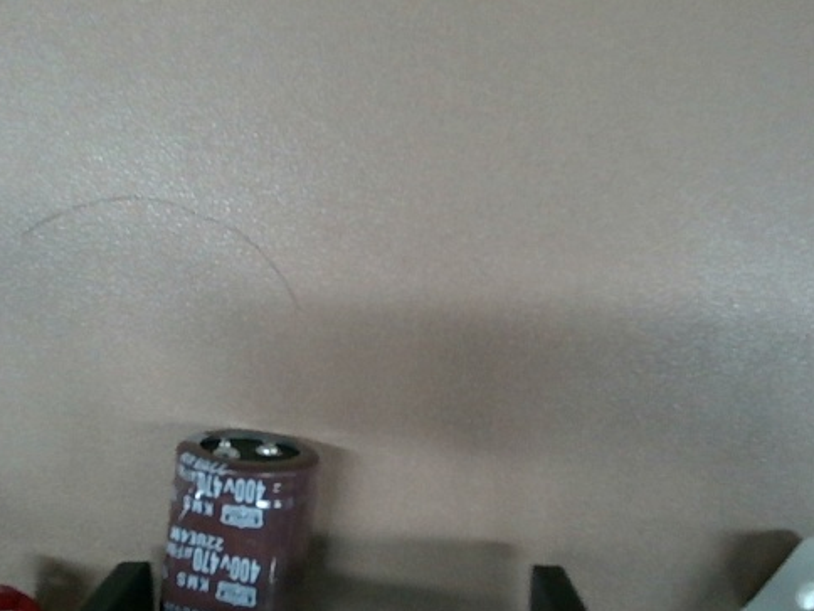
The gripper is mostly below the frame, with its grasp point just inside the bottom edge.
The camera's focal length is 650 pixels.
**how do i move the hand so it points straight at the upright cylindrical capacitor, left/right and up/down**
1.9 centimeters to the left / 2.0 centimeters up.

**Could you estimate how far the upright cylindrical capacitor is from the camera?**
Approximately 12.8 centimeters.

